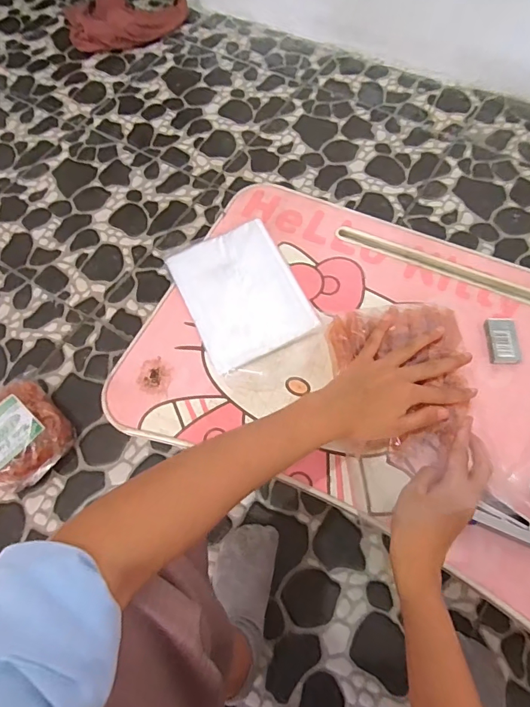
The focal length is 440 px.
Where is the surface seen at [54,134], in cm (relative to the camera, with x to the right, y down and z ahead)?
(-48.7, -50.5, 100.8)

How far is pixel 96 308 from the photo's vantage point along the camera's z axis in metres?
0.827

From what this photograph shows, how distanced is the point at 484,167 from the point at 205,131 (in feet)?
2.012

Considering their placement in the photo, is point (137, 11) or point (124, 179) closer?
point (124, 179)

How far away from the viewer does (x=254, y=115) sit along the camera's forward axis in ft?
3.336

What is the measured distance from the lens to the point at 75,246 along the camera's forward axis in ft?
2.912

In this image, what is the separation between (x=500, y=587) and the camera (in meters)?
0.398

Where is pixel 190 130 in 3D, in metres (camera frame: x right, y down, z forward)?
(-0.171, -0.511, 1.000)

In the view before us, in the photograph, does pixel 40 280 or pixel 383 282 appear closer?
pixel 383 282

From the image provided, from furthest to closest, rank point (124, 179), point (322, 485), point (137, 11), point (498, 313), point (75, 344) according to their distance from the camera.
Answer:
point (137, 11), point (124, 179), point (75, 344), point (498, 313), point (322, 485)

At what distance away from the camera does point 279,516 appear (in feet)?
2.195

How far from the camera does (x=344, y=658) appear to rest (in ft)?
1.896

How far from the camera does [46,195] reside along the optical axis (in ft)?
3.082

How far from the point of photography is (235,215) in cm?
59.4

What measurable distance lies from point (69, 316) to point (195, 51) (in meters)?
0.769

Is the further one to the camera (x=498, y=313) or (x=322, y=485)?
(x=498, y=313)

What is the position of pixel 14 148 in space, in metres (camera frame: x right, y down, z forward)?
(-0.570, -0.468, 0.993)

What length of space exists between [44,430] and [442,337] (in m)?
0.581

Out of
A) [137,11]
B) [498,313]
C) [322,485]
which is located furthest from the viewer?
[137,11]

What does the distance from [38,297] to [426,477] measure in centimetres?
77.0

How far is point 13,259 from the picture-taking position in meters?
0.877

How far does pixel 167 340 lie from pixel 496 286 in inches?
15.92

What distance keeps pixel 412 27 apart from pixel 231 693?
1.313m
